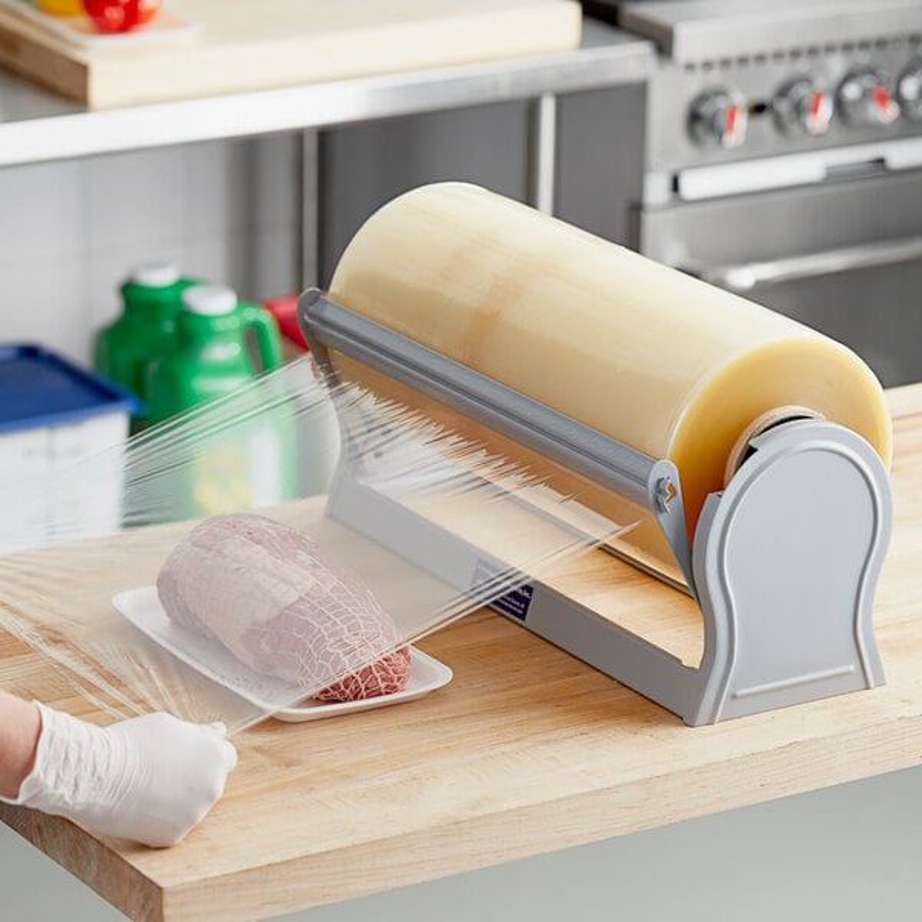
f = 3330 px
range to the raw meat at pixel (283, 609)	2246 mm.
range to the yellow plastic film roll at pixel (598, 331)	2319 mm.
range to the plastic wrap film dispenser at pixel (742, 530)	2226 mm.
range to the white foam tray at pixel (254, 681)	2244 mm.
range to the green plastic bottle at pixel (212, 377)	4023 mm.
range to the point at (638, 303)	2322 mm.
